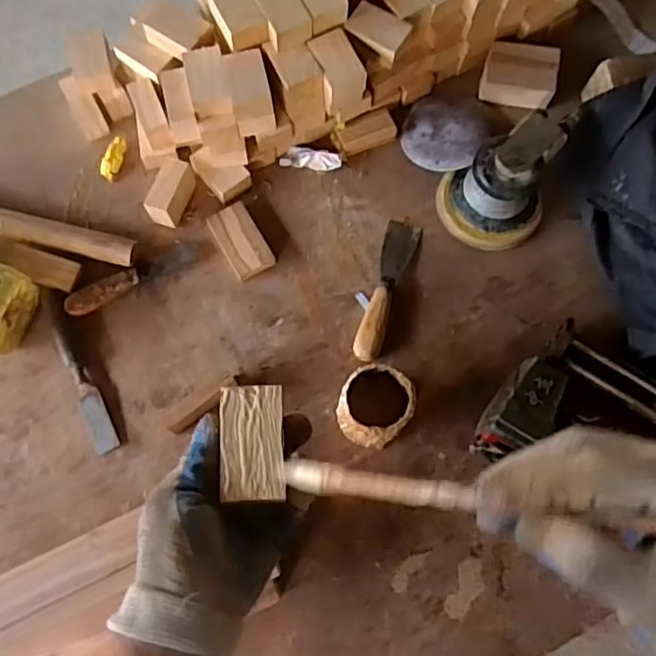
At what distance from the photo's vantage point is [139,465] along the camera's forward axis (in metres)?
0.609

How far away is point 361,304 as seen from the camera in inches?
26.27

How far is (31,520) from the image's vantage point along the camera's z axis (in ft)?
1.949

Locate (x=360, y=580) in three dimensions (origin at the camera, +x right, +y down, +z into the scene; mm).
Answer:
(31, 244, 590)

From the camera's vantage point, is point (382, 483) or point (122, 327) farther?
point (122, 327)

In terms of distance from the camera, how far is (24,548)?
587mm

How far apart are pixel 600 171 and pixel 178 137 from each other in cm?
45.7

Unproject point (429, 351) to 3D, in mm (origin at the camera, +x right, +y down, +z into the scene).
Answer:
(107, 25, 650)

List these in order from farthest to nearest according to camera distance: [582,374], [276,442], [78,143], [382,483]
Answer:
[78,143]
[582,374]
[276,442]
[382,483]

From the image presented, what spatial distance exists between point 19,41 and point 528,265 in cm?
144.3

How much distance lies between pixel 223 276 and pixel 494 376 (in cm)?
31.1

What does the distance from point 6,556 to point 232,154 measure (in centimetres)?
47.4

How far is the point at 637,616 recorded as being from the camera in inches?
10.37

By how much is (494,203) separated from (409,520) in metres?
0.343

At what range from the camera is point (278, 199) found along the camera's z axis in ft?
2.274

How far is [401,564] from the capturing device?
0.595m

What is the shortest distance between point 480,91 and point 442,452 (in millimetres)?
429

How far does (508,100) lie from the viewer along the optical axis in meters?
0.729

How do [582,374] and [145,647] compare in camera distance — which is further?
[582,374]

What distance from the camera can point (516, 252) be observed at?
0.681 metres

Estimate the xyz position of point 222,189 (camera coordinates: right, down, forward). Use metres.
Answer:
(-0.121, -0.158, 0.684)

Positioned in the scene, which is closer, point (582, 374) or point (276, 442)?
point (276, 442)

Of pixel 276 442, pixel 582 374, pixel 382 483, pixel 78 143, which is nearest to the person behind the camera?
pixel 382 483
